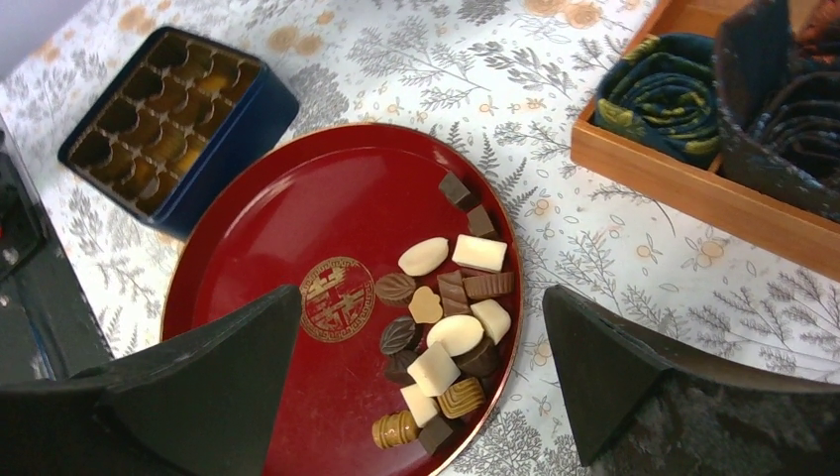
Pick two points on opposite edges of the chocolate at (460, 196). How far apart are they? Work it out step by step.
Physical size ≈ 3.2 cm
Opposite edges: (443, 179), (472, 209)
Size in the image = √((472 - 443)² + (209 - 179)²) = 42 px
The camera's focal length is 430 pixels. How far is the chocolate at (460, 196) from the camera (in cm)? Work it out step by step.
Depth = focal length × physical size / size in the image = 430 × 3.2 / 42 = 32.8 cm
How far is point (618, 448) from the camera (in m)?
0.094
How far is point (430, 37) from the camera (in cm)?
42.3
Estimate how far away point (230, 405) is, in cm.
9.8
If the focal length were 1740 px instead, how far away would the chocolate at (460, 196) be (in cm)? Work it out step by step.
Depth = focal length × physical size / size in the image = 1740 × 3.2 / 42 = 132.6 cm
